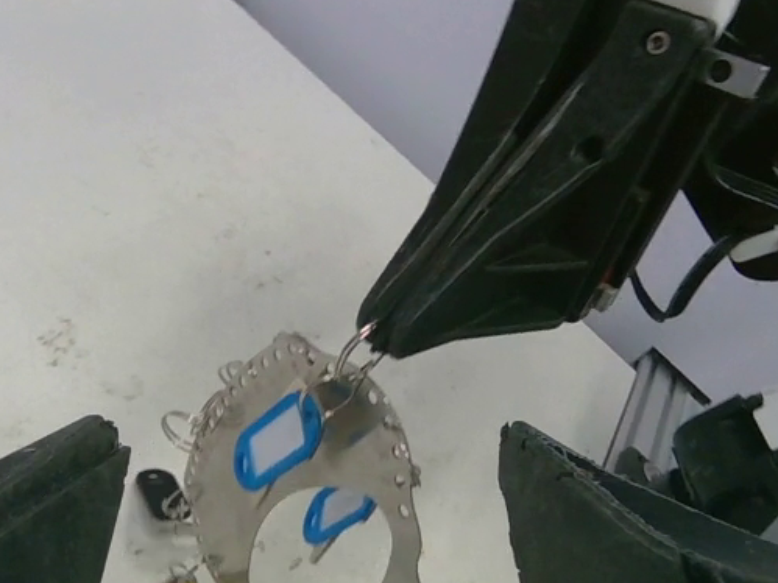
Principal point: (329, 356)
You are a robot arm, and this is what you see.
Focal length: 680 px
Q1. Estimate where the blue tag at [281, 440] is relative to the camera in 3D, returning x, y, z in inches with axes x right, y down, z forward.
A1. (-0.6, 1.0, 8.3)

